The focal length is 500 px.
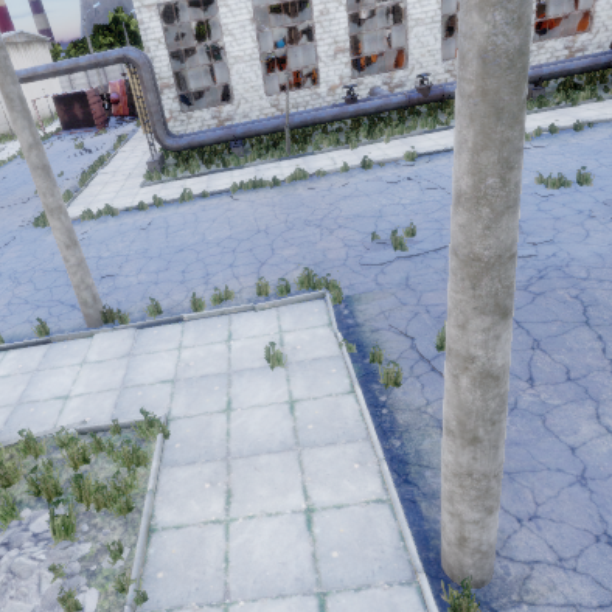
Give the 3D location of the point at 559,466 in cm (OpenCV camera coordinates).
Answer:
(297, 191, 653)

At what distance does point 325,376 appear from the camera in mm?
8388

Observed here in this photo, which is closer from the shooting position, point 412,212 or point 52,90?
point 412,212

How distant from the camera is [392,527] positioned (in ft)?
19.6

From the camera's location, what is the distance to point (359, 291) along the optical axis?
35.1 ft

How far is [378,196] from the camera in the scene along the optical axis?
15.5 metres

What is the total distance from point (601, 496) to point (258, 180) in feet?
46.9

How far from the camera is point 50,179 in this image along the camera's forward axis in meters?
8.99

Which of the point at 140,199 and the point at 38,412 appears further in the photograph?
the point at 140,199

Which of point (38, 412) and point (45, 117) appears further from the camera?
point (45, 117)

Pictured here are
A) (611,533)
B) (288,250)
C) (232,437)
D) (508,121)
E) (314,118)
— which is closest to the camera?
(508,121)

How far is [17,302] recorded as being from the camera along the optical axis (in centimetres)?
1223

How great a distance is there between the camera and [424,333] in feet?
30.0

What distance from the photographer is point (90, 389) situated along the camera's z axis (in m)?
8.70

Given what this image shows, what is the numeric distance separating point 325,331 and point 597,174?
991cm

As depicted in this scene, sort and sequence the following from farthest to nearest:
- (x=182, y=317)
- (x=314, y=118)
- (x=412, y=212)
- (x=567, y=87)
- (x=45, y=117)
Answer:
1. (x=45, y=117)
2. (x=567, y=87)
3. (x=314, y=118)
4. (x=412, y=212)
5. (x=182, y=317)

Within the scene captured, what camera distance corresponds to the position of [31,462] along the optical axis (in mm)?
7259

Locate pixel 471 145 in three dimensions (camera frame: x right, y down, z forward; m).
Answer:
(0.98, -0.99, 3.19)

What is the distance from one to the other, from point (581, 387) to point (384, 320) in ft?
10.6

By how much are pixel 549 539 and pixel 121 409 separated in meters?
6.18

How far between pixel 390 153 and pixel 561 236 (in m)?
9.21

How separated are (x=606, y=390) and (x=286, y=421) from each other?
4430mm

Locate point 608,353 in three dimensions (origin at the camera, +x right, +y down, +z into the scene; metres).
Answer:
(4.45, 0.69, 8.25)
